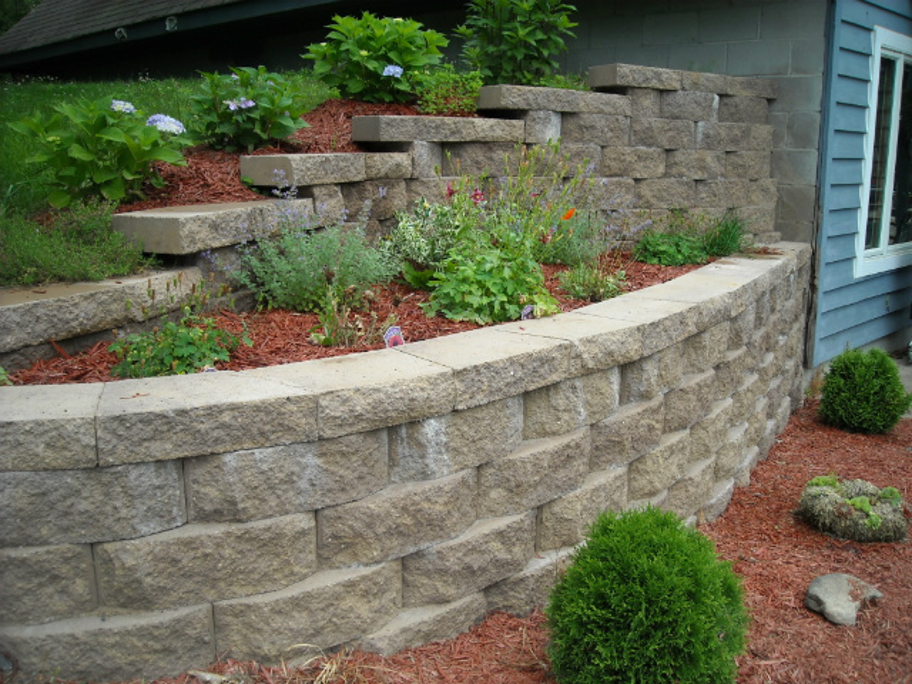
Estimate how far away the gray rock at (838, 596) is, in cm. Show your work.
Edges: (804, 604), (882, 594)
Real size ≈ 34.2 cm
Size in pixels = sqrt((882 - 804)^2 + (604 - 594)^2) = 79 px
Focal length ≈ 840 px
Distance from the camera = focal length * real size / size in pixels = 840 * 34.2 / 79 = 363.6 cm
